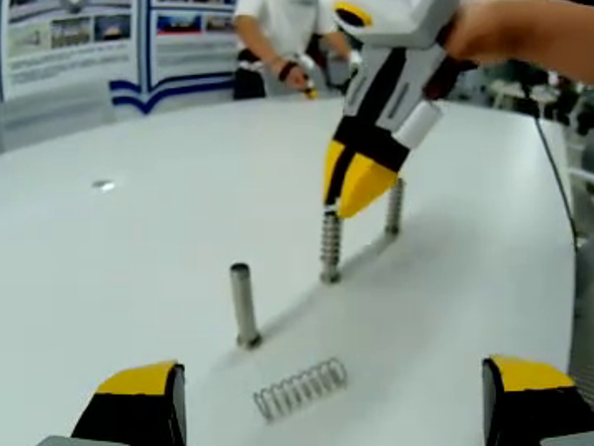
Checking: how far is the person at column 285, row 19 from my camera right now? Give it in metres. 1.25
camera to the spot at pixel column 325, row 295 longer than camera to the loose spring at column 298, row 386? yes
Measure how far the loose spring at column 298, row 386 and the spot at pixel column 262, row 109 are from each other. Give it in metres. 1.06
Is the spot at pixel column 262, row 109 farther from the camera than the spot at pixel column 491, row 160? yes
